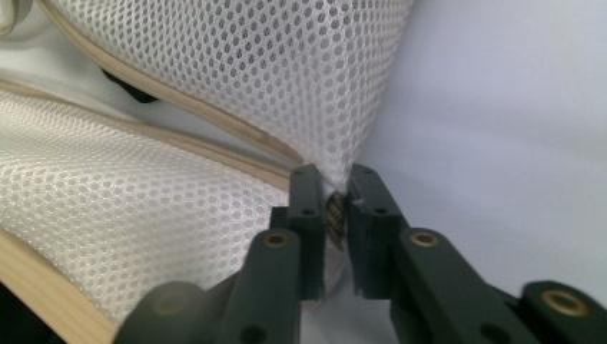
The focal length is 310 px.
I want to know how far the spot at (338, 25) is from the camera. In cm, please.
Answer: Roughly 9.1 centimetres from the viewpoint.
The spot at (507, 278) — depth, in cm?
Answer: About 11.6 centimetres from the camera.
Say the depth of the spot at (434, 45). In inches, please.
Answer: About 6.5 inches from the camera.
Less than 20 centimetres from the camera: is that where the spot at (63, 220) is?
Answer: Yes.
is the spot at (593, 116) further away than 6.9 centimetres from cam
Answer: Yes.
